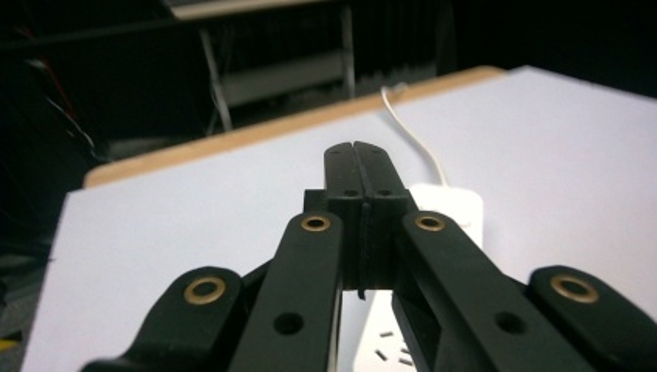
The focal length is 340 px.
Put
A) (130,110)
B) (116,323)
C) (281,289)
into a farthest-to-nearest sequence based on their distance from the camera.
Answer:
1. (130,110)
2. (116,323)
3. (281,289)

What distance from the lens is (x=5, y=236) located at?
122.4 centimetres

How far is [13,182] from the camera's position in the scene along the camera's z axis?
1.23 metres

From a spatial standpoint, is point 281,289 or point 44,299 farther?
point 44,299

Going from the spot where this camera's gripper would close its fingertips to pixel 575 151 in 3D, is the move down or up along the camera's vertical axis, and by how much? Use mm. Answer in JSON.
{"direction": "up", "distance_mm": 46}

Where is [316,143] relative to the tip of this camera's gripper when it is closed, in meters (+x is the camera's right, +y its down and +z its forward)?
(-0.027, -0.063, 0.370)

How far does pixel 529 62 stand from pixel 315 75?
1126 mm

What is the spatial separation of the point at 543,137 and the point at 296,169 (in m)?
0.33

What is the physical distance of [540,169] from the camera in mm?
387

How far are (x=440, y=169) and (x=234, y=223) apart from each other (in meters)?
0.24

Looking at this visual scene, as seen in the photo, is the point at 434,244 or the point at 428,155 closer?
the point at 434,244

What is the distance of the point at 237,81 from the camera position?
1842 mm

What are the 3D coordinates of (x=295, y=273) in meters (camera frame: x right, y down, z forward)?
(-0.006, 0.016, 0.061)

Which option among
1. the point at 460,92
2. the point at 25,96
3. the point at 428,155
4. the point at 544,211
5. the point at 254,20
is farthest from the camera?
the point at 25,96

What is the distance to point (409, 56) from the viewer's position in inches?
102.22

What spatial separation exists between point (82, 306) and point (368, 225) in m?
0.30

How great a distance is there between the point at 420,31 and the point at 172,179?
2550mm

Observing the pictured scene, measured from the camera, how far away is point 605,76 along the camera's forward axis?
1044 mm

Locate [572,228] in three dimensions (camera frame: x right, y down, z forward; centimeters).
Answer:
(22.4, 3.9, 30.7)

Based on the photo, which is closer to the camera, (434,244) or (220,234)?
(434,244)

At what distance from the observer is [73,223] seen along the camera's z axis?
369 millimetres

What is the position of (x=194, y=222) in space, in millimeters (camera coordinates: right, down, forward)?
(-143, 38, 357)

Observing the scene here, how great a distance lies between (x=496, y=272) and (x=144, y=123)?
2.25 m

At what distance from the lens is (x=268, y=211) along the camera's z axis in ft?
1.19

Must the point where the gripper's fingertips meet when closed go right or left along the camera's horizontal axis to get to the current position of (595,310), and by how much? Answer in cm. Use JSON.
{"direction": "right", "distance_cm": 3.4}

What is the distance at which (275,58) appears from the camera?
214.8 centimetres

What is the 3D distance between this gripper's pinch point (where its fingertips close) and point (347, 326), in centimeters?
16.6
